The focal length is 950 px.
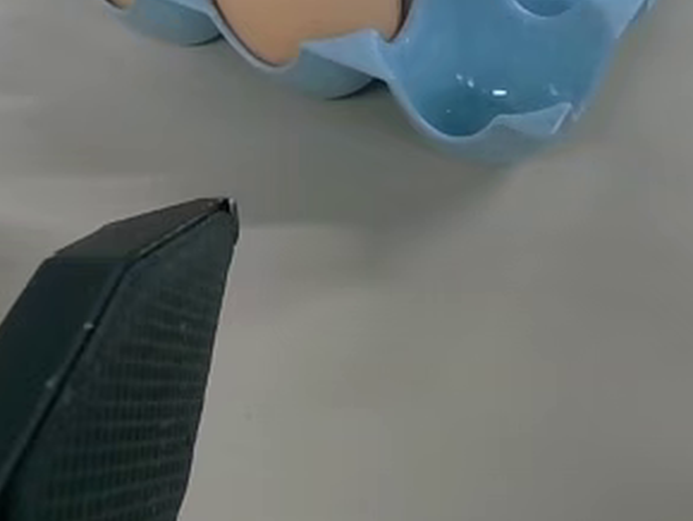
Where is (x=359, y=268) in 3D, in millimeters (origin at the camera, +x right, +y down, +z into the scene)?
(3, 1, 199)

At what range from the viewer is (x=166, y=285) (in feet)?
0.277

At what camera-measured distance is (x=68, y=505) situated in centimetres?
6.8

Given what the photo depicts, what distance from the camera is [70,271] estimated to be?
7.8cm

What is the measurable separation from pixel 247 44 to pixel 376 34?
3.2 cm

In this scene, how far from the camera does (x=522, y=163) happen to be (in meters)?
0.217

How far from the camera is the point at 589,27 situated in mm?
199

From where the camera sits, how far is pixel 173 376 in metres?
0.087

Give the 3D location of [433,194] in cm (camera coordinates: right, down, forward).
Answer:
(2.0, -1.5, 21.3)

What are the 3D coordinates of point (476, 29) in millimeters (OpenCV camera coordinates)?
(30, -53, 212)

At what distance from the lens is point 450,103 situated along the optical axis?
212 millimetres

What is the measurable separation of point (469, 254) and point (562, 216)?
24mm

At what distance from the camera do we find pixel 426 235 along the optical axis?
204 mm

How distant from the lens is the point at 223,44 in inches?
9.97
